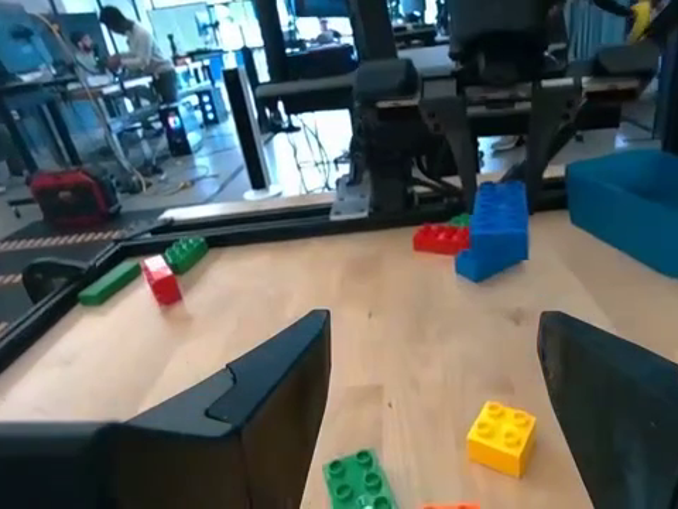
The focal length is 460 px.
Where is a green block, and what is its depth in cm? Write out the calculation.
Position in the image: (115, 280)
Edges: (83, 303), (137, 265)
Span in the image = √((137 − 83)² + (303 − 265)²) = 66 px
Actual span ≈ 7.4 cm
Depth = focal length × actual span / span in the image = 460 × 7.4 / 66 = 51.6 cm
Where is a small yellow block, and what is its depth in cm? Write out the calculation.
Position in the image: (500, 433)
Edges: (471, 428), (532, 448)
Span in the image = √((532 − 471)² + (448 − 428)²) = 64 px
Actual span ≈ 3.6 cm
Depth = focal length × actual span / span in the image = 460 × 3.6 / 64 = 25.9 cm
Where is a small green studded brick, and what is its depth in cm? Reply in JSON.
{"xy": [184, 253], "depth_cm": 55.4}
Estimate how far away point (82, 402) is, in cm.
36.3
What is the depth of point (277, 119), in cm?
100.0
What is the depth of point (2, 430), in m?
0.036
